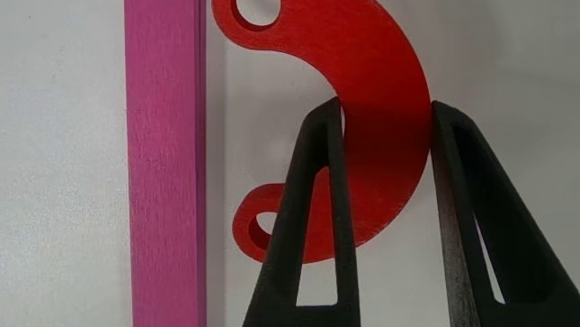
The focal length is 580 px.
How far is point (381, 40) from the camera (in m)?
0.120
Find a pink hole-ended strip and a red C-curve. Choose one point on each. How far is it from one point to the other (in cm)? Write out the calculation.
Pink hole-ended strip: at (162, 13), depth ≈ 14.0 cm
Red C-curve: at (334, 29), depth ≈ 12.1 cm
Difference in the image plane ≈ 4.3 cm
Depth difference = 14.0 − 12.1 = 1.9 cm
Distance = √(difference in the image plane² + depth difference²) = √(4.3² + 1.9²) = 4.7 cm
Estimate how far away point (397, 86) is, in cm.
12.2
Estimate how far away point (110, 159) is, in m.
0.153
